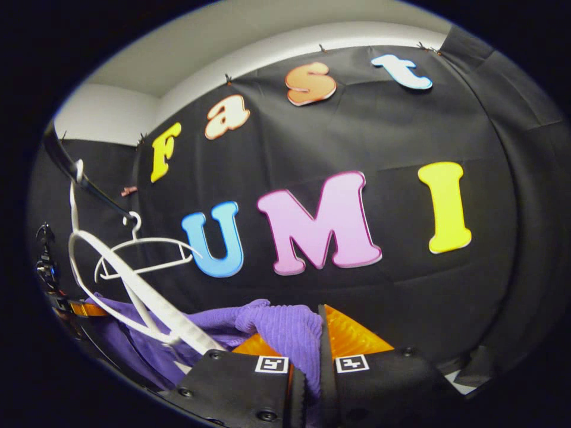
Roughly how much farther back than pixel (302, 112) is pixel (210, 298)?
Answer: about 15.2cm
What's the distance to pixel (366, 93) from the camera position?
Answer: about 46.8cm
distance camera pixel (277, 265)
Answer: about 57.1cm
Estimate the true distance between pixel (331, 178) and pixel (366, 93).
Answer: about 37.7cm
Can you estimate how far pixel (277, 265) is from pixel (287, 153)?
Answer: about 39.5cm
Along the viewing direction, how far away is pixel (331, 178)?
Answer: about 50.1cm
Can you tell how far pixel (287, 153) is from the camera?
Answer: about 56.4cm
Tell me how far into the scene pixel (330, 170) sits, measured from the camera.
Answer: about 50.7cm
